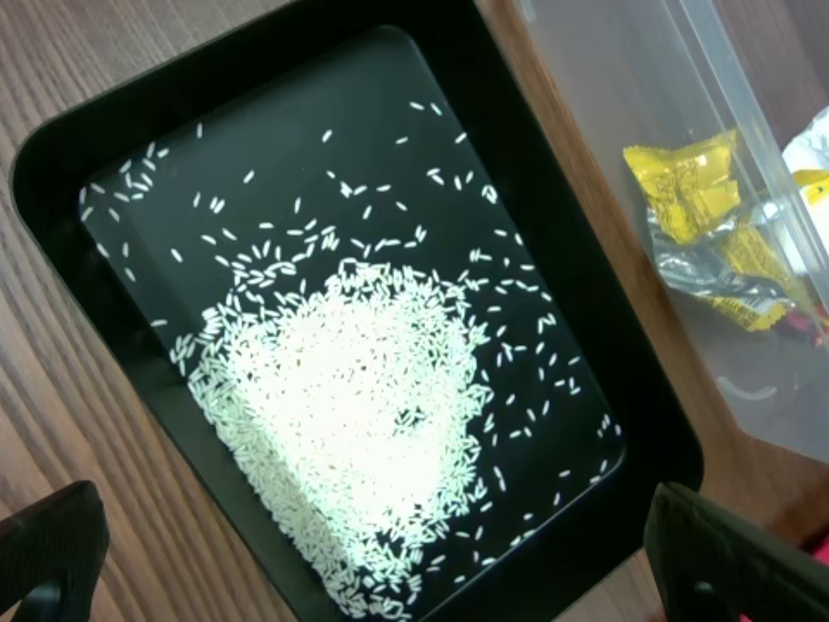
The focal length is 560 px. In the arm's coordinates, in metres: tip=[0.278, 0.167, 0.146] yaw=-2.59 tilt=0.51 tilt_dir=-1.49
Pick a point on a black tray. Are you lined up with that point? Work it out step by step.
Black tray: pixel (147, 111)
Spot straight below the gripper: (290, 388)
Offset right in the image ≈ -0.056 m
Offset up in the image ≈ 0.108 m
Image right, in the arm's axes = (cos(yaw), sin(yaw)) = (cos(-2.59), sin(-2.59)) = (-0.852, -0.524)
Image up, in the arm's axes = (-sin(yaw), cos(yaw)) = (0.524, -0.852)
Move = offset right × image right + offset up × image up = -0.056 × (-0.852, -0.524) + 0.108 × (0.524, -0.852) = (0.104, -0.063) m
Target = tip + move = (0.278, 0.167) + (0.104, -0.063) = (0.382, 0.104) m
Distance to move = √(0.104² + (-0.063)²) = 0.122 m
Lined up (within 0.02 m)? 0.122 ≥ 0.02, so no
